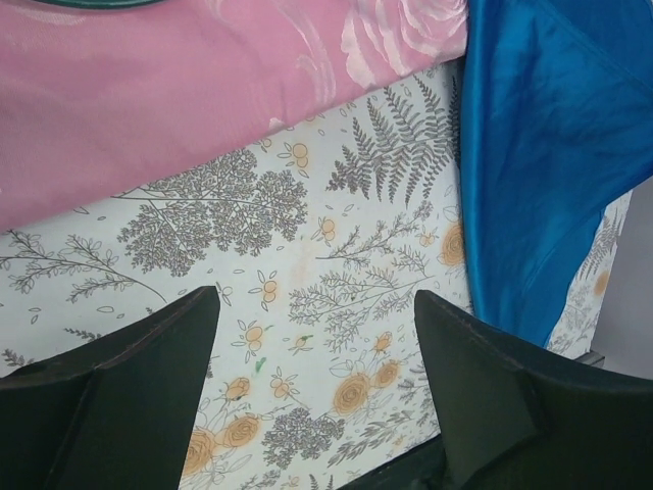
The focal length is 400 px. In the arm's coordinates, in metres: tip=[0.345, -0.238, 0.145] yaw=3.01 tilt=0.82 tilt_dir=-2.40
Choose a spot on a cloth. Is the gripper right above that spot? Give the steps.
Cloth: at (558, 84)
Spot straight below the gripper: (203, 232)
Gap right in the picture ≈ 0.332 m
Gap up in the picture ≈ 0.103 m
Picture right, in the arm's axes = (cos(yaw), sin(yaw)) = (cos(3.01), sin(3.01)) = (-0.991, 0.131)
Picture up, in the arm's axes = (-sin(yaw), cos(yaw)) = (-0.131, -0.991)
Move = gap right * picture right + gap up * picture up = 0.332 * (-0.991, 0.131) + 0.103 * (-0.131, -0.991) = (-0.343, -0.059) m
New position = tip + move = (0.345, -0.238) + (-0.343, -0.059) = (0.002, -0.297) m
Length of the move = sqrt((-0.343)^2 + (-0.059)^2) = 0.348 m
Lined up (within 0.02 m)? 0.348 >= 0.02, so no
